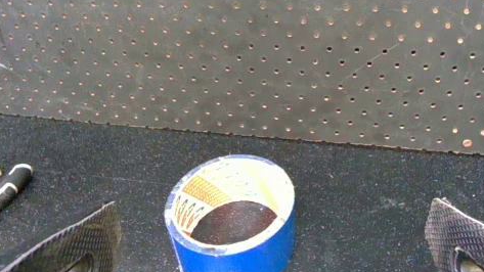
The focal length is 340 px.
Q1. Which direction in the camera image, left or right, would you advise sending the gripper so it ends up farther from the tape roll? Format: JSON
A1. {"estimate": "right"}

Q2. If a curtain were drawn across the photo starting from the left edge, would the pegboard seen at (391,31) be hidden before the centre is? Format: JSON
A2. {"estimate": "no"}

